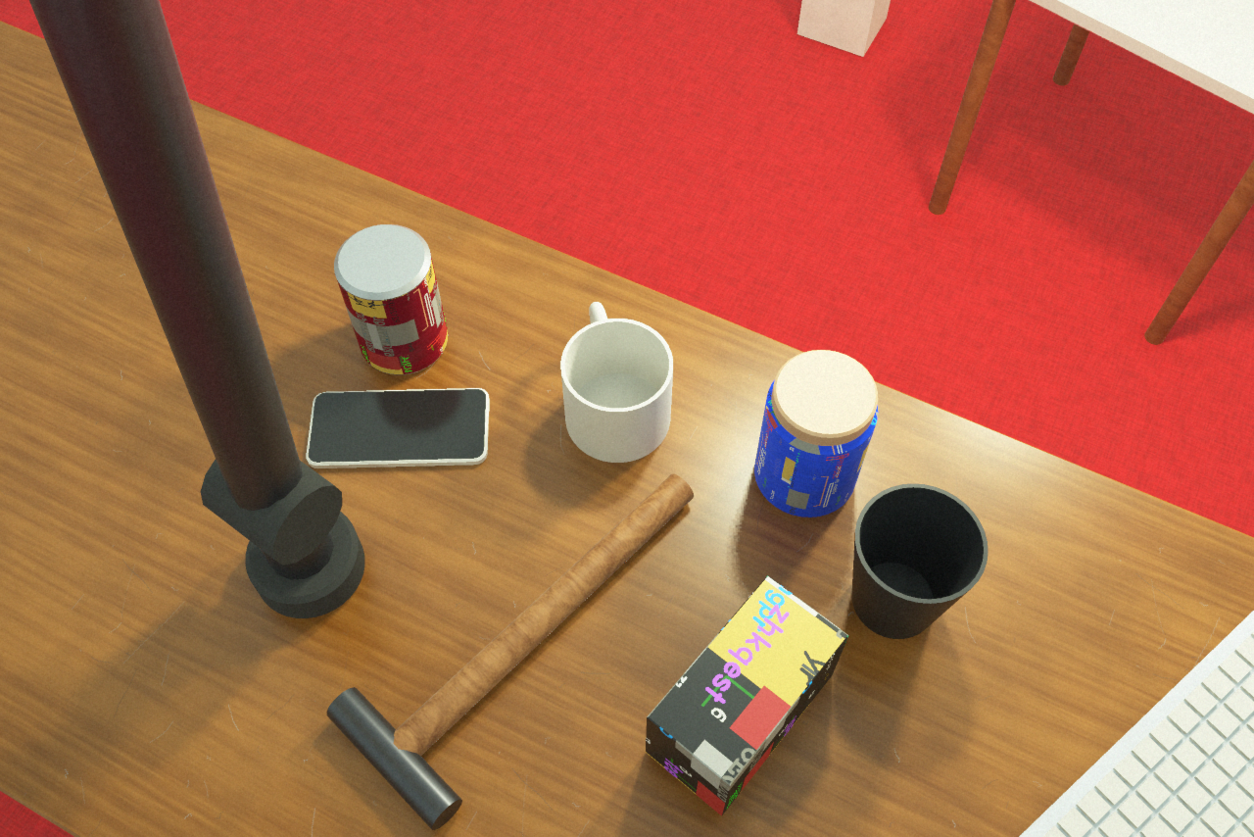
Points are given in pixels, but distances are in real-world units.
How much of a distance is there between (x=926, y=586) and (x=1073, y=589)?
0.11 metres

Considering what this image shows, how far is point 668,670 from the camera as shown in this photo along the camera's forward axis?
86.3cm

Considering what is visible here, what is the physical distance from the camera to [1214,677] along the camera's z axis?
84.2cm

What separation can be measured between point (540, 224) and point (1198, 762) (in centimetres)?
131.3

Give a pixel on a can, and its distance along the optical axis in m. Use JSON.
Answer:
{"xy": [392, 298], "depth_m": 0.905}

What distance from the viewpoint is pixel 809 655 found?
2.578ft

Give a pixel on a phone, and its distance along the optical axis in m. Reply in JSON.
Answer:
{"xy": [399, 428], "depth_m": 0.959}

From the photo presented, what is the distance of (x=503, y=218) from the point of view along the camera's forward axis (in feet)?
6.23

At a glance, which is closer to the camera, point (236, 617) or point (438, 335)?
point (236, 617)

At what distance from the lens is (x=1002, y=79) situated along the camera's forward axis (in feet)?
6.75

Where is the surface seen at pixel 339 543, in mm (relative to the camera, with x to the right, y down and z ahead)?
(-209, 91, 877)

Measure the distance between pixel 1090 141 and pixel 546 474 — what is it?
141.5cm

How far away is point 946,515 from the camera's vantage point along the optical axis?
2.748 ft

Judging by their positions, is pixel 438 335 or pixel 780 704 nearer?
pixel 780 704

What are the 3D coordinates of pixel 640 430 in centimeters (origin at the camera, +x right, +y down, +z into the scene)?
(1.0, 0.9, 91.7)

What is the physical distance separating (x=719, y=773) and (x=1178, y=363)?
128.7cm

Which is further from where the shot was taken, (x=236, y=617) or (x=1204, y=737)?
(x=236, y=617)

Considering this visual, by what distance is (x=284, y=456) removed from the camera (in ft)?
2.45

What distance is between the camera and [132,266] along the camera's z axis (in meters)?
1.06
